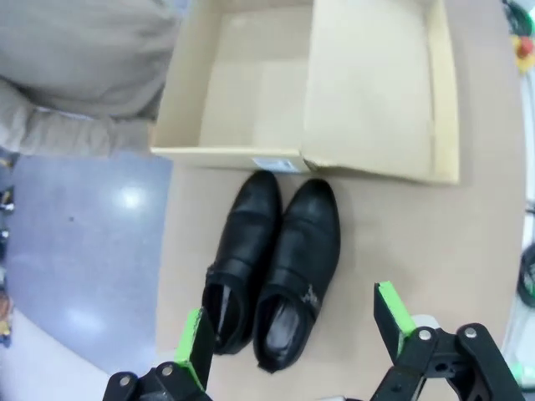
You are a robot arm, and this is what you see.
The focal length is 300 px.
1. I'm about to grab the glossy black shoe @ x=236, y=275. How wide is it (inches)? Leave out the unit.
2.8
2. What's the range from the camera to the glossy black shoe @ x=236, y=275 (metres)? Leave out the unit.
0.378
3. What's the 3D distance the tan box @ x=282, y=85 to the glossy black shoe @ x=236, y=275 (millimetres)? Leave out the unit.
311
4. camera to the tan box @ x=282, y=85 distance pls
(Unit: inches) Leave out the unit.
18.4
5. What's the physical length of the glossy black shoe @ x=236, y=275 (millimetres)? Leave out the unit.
268
